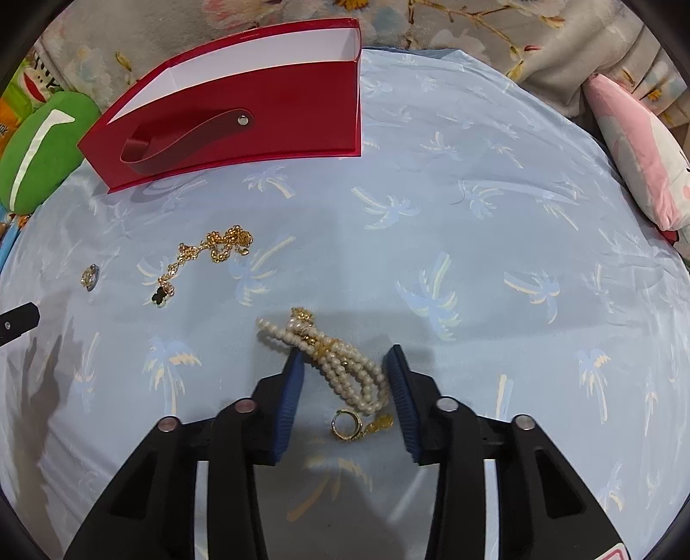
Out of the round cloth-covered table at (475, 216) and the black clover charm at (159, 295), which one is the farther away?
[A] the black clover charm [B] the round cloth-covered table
B

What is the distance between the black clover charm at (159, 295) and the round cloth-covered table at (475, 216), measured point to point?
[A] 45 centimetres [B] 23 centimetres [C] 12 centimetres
B

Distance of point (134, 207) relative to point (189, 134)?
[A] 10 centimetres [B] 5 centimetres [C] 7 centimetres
A

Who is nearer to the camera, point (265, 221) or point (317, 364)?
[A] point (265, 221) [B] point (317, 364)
B

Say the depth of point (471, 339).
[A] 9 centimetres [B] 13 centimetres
B

